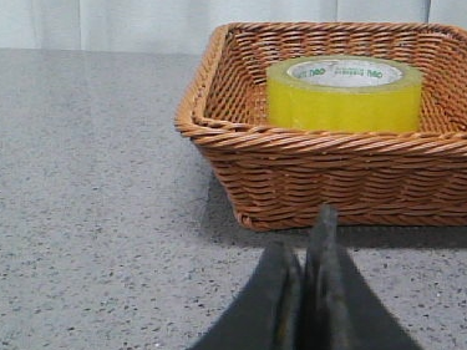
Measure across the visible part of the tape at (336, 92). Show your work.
Physical size ≈ 10.4 cm
Edges: (267, 93), (420, 93)
Apparent size = 420 − 267 = 153 px
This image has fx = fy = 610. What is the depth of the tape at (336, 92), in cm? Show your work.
Distance = focal length × physical size ÷ apparent size = 610 × 10.4 ÷ 153 = 41.5 cm
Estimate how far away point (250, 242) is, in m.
0.332
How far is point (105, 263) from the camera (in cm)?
30.8
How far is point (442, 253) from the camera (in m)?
0.328
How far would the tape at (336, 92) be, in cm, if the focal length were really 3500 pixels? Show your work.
Distance = focal length × physical size ÷ apparent size = 3500 × 10.4 ÷ 153 = 237.9 cm
